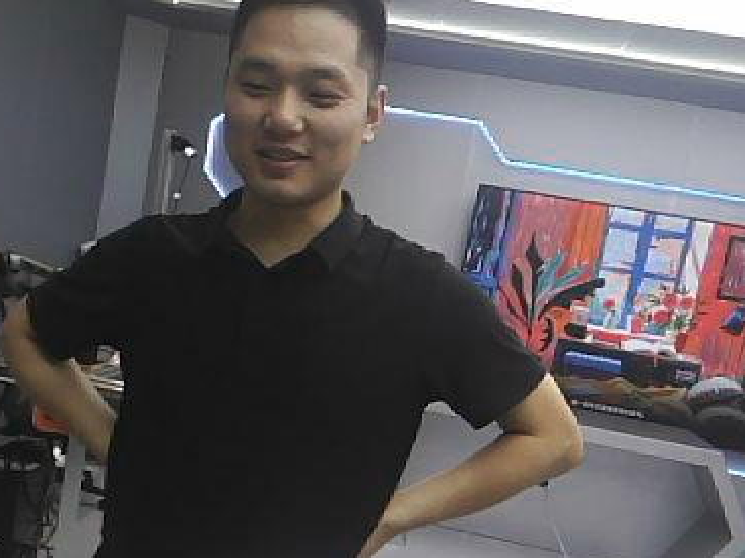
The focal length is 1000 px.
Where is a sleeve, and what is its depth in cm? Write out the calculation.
Pixel: (480, 366)
Opposite edges: (425, 372), (497, 313)
Size in the image = sqrt((497 - 425)**2 + (372 - 313)**2) = 93 px
Real size ~ 11.4 cm
Depth = focal length * real size / size in the image = 1000 * 11.4 / 93 = 122.6 cm
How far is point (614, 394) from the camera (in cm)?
363.9
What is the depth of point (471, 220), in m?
3.53
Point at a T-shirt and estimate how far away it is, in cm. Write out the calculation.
Pixel: (281, 382)
Opposite edges: (115, 428), (512, 335)
Size in the image = sqrt((512 - 115)**2 + (428 - 335)**2) = 408 px
Real size ~ 51.6 cm
Depth = focal length * real size / size in the image = 1000 * 51.6 / 408 = 126.5 cm
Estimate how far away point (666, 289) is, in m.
3.52
